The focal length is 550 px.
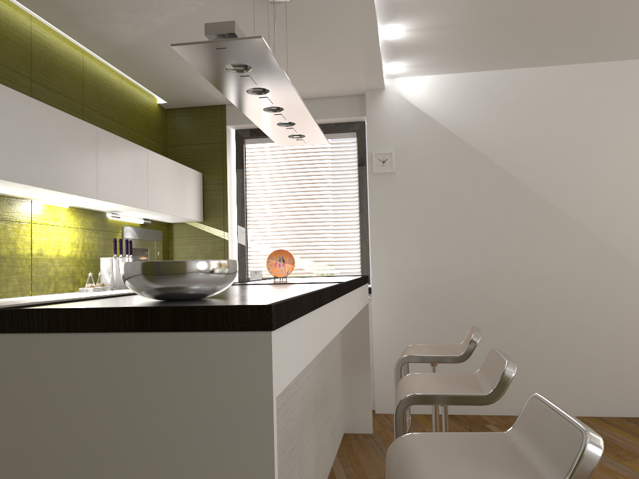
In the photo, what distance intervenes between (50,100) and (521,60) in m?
3.36

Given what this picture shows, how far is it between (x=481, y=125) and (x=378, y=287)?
61.4 inches

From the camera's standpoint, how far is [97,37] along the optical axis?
343 cm

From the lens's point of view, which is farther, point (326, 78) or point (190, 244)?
point (190, 244)

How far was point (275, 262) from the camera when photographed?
11.4ft

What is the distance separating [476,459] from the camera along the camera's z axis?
1.31m

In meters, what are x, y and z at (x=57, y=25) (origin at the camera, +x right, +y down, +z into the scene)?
(-1.55, -1.26, 3.26)

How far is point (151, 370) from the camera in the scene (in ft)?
3.85

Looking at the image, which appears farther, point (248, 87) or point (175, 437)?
point (248, 87)

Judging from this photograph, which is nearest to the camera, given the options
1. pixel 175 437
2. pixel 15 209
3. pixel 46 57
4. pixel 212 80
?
pixel 175 437

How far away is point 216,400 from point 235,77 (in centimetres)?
149

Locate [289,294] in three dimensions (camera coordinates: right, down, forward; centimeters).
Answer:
(-9, 16, 162)

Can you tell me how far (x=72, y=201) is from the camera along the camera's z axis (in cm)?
328

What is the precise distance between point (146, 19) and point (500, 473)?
3.02 m

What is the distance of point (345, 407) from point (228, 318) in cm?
306

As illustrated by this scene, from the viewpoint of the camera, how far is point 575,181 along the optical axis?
4.34 m

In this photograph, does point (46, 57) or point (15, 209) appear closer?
point (15, 209)

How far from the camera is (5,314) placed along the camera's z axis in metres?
1.23

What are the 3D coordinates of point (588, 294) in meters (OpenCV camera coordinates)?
(2.08, 0.43, 4.29)

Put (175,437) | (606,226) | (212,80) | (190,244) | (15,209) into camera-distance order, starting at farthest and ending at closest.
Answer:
(190,244), (606,226), (15,209), (212,80), (175,437)

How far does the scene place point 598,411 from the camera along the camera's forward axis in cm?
424

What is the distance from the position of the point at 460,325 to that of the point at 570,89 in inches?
81.2

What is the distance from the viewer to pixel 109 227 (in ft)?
13.0
